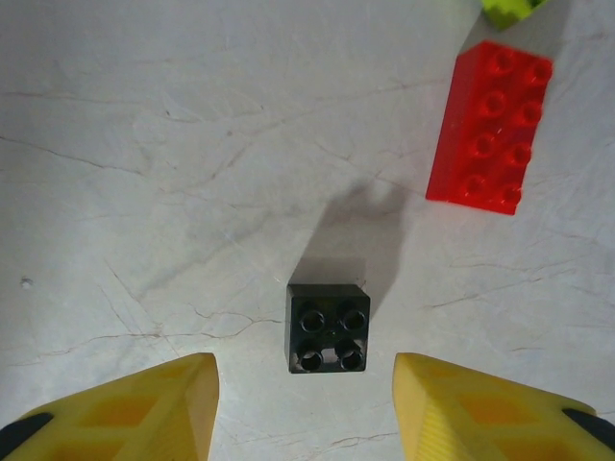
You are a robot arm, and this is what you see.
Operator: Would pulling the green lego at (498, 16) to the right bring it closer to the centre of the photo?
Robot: no
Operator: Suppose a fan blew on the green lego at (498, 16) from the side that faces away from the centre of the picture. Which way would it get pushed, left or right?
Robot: left
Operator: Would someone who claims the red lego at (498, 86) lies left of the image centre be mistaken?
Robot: yes
